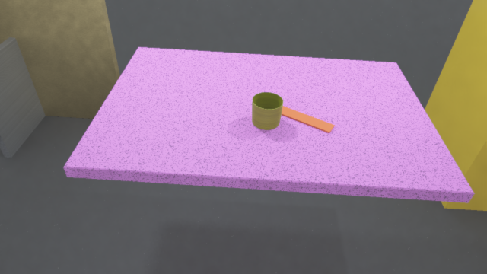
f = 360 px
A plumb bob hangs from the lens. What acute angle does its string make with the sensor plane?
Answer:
40°.
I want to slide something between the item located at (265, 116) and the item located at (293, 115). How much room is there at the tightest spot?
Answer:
0.011 m.
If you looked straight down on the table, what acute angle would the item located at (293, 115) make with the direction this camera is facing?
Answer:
60°.
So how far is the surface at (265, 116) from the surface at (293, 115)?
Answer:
0.094 m.
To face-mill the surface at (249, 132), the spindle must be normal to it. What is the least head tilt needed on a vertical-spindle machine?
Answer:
0°.
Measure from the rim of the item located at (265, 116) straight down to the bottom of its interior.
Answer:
0.050 m.
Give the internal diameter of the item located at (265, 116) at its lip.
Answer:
0.066 m.
